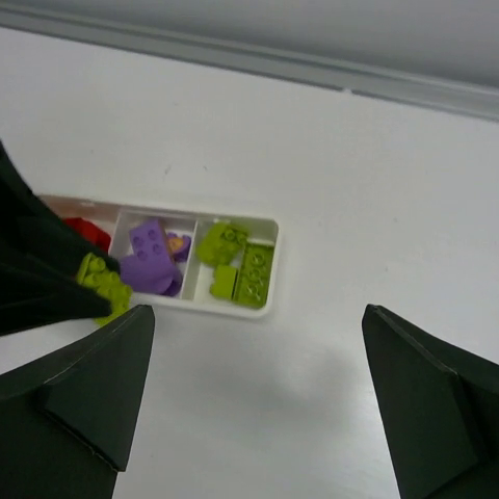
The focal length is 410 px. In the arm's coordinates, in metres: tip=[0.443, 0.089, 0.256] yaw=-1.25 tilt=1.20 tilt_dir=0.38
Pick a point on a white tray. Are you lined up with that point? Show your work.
White tray: pixel (115, 218)
Where the gripper would land if it went straight down: (301, 368)
Offset right in the picture ~ -0.197 m
Offset up in the picture ~ 0.160 m
Picture right, in the arm's axes = (cos(yaw), sin(yaw)) = (cos(-1.25), sin(-1.25)) = (0.315, -0.949)
Picture up, in the arm's axes = (-sin(yaw), cos(yaw)) = (0.949, 0.315)
Move = offset right * picture right + offset up * picture up = -0.197 * (0.315, -0.949) + 0.160 * (0.949, 0.315) = (0.090, 0.237) m
Goal = tip + move = (0.443, 0.089) + (0.090, 0.237) = (0.533, 0.326) m
Length of the move = sqrt(0.090**2 + 0.237**2) = 0.254 m
Lined up (within 0.02 m)? 0.254 >= 0.02, so no
